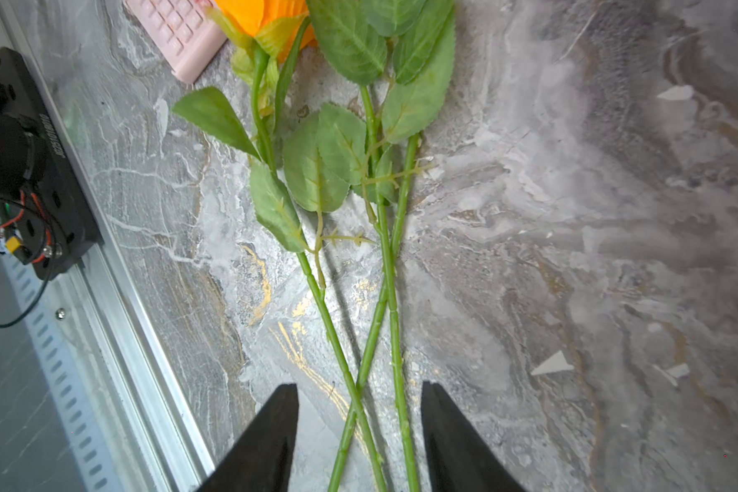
Which direction, right or left from the camera's perspective, does the green stem at pixel <370, 347> travel if someone pushes it directly away from the pink calculator at pixel <187, 37>?
=> right
Sweeping the gripper from the image's right edge toward its left edge, which object does it meet first, the pink calculator at pixel <187, 37> or the green stem at pixel <370, 347>?
=> the green stem
